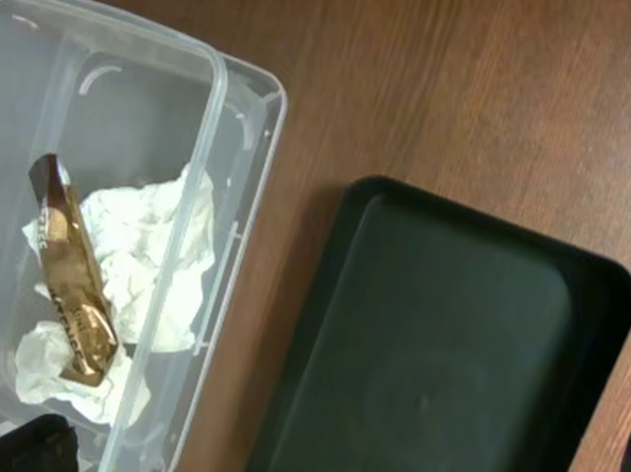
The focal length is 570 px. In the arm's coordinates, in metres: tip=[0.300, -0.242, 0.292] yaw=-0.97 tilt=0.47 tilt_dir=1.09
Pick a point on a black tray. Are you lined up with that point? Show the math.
Black tray: at (466, 319)
Going straight down, the gripper lands at: (451, 284)
Offset right in the image ≈ 0.009 m
Offset up in the image ≈ -0.023 m
Image right, in the arm's axes = (cos(yaw), sin(yaw)) = (cos(-0.97), sin(-0.97)) = (0.565, -0.825)
Image up, in the arm's axes = (-sin(yaw), cos(yaw)) = (0.825, 0.565)
Move = offset right × image right + offset up × image up = 0.009 × (0.565, -0.825) + (-0.023) × (0.825, 0.565) = (-0.014, -0.020) m
New position = tip + move = (0.300, -0.242) + (-0.014, -0.020) = (0.286, -0.262) m
Length of the move = √((-0.014)² + (-0.020)²) = 0.024 m
Lined up (within 0.02 m)? 0.024 ≥ 0.02, so no
